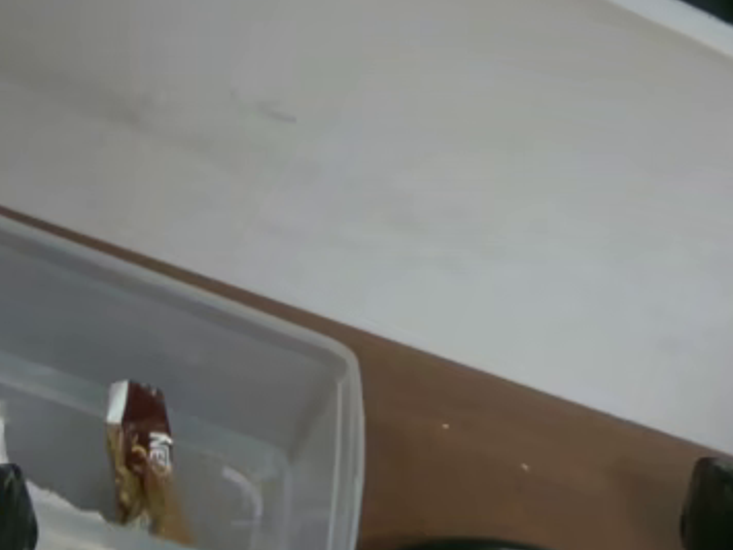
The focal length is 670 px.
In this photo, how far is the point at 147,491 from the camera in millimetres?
333

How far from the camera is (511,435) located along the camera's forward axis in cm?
59.2

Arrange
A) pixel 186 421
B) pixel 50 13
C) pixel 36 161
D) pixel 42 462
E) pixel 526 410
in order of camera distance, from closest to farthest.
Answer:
1. pixel 42 462
2. pixel 186 421
3. pixel 50 13
4. pixel 36 161
5. pixel 526 410

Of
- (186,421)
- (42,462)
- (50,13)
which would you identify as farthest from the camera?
(50,13)

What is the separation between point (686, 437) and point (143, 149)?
63.7cm

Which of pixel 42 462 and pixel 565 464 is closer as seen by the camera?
pixel 42 462

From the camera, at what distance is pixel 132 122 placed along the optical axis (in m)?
0.582

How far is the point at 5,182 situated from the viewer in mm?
598

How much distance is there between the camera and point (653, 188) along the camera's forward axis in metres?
0.622

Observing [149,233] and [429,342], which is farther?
[429,342]

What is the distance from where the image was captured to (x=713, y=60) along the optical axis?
0.580 m

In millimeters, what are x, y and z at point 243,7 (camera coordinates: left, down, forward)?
(102, -223, 550)

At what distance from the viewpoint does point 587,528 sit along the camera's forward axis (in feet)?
1.689

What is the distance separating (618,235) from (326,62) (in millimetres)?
319

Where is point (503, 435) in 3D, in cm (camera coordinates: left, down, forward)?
(-12.0, 14.1, 59.1)

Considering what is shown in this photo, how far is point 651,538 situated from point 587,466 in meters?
0.079

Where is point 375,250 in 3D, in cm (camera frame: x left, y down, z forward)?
(-0.9, -2.4, 63.6)

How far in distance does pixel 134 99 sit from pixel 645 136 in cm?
45.6

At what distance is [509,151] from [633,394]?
0.988ft

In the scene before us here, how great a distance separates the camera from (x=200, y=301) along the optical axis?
15.11 inches

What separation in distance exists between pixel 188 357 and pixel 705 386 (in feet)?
1.846

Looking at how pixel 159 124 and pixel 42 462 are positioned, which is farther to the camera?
pixel 159 124

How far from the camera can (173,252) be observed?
0.630m
